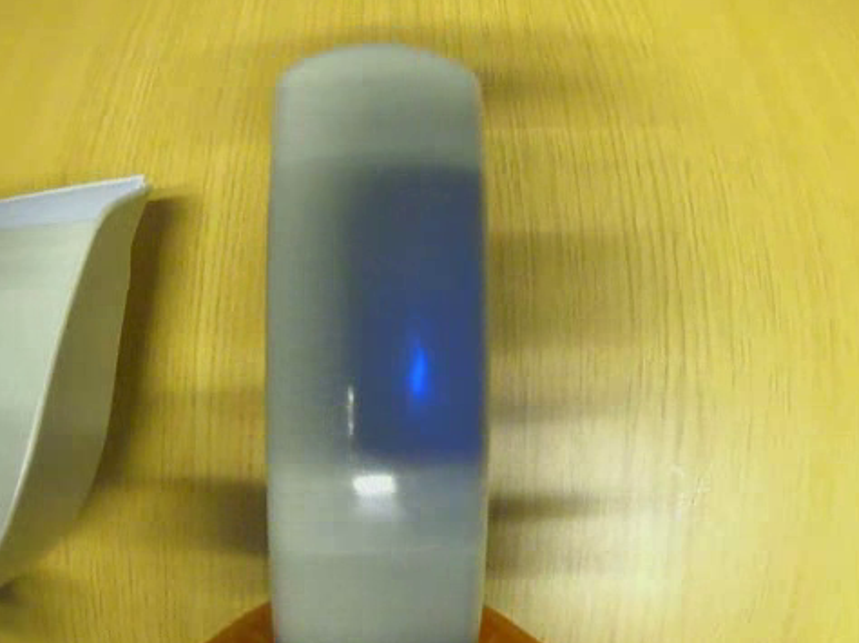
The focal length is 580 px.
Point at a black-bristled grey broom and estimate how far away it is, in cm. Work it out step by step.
Location: (377, 363)
Edges: (269, 519), (484, 519)
Apparent size = 484 - 269 = 215 px
Actual size ≈ 3.5 cm
Distance = focal length * actual size / apparent size = 580 * 3.5 / 215 = 9.4 cm
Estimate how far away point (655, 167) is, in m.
0.172
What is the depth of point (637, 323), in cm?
17.1
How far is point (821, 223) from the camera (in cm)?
16.1
